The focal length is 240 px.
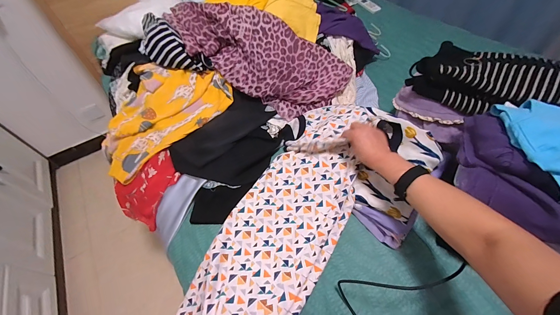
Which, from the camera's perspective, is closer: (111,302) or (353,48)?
(353,48)

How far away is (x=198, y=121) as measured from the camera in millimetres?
715

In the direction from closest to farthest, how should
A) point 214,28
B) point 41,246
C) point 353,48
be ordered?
point 214,28 < point 353,48 < point 41,246

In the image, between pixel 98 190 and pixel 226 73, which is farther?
pixel 98 190

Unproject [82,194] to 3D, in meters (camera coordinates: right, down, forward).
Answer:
(-1.116, 0.209, 1.343)

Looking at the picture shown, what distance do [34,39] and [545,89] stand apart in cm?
177.7

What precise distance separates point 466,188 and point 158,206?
722 millimetres

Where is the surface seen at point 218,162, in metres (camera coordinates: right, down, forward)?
(-0.170, 0.014, 0.652)

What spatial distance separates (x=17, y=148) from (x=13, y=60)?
1.443ft

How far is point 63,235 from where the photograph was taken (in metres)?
1.186

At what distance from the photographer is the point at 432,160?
538 mm

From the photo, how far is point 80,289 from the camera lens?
1.027 metres

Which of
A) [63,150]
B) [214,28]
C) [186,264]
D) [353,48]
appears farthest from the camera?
[63,150]

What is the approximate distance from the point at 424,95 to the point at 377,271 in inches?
16.63

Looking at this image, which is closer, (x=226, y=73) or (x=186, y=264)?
(x=186, y=264)

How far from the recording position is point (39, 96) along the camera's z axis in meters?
1.151

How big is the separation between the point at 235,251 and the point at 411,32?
1151 millimetres

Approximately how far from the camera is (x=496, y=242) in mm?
292

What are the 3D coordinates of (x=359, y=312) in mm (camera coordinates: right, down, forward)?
(155, 304, 464)

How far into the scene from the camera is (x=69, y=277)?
41.77 inches

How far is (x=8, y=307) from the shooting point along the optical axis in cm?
75.8

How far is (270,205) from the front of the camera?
0.584 m

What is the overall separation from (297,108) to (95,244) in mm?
1210
